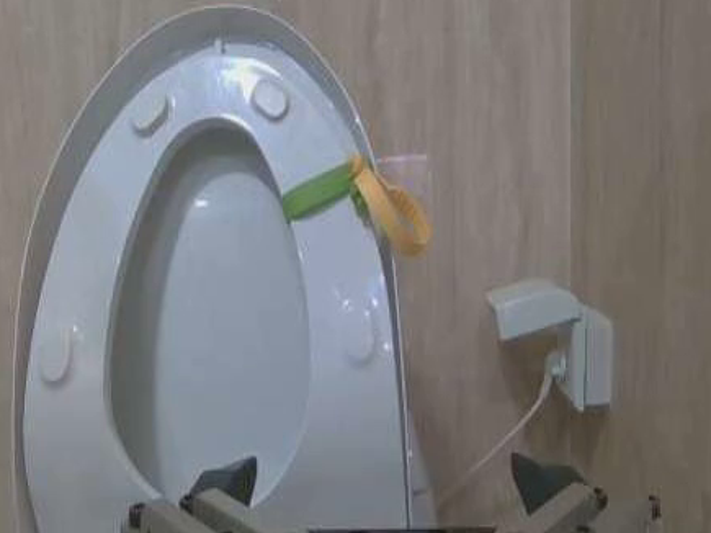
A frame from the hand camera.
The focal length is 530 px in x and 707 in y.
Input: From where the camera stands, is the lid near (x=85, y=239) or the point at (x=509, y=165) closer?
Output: The lid near (x=85, y=239).
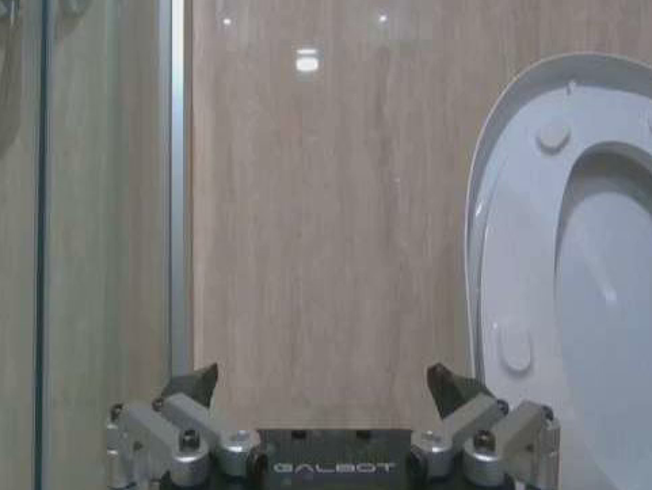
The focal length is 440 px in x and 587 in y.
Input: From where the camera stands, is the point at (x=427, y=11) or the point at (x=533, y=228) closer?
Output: The point at (x=533, y=228).
